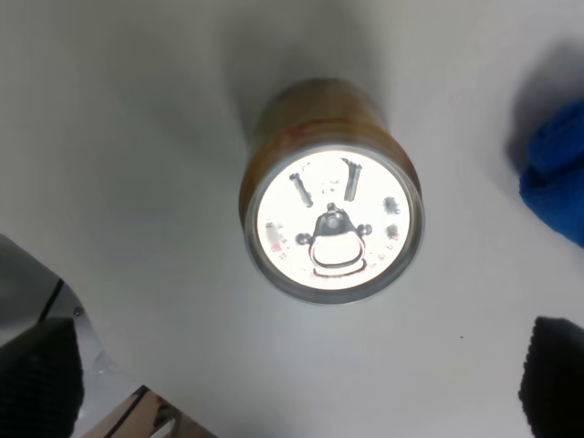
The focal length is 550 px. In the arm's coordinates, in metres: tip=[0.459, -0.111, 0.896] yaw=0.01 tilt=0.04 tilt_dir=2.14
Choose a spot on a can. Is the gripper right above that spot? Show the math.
Can: at (330, 227)
Spot straight below the gripper: (299, 236)
Error right in the image ~ 0.010 m
Error up in the image ~ 0.003 m
Image right, in the arm's axes = (cos(yaw), sin(yaw)) = (cos(0.01), sin(0.01)) = (1.000, 0.010)
Image up, in the arm's axes = (-sin(yaw), cos(yaw)) = (-0.010, 1.000)
Move = error right * image right + error up * image up = 0.010 * (1.000, 0.010) + 0.003 * (-0.010, 1.000) = (0.010, 0.003) m
New position = tip + move = (0.459, -0.111) + (0.010, 0.003) = (0.469, -0.108) m
Length of the move = sqrt(0.010**2 + 0.003**2) = 0.010 m
Lined up (within 0.02 m)? 0.010 < 0.02, so yes
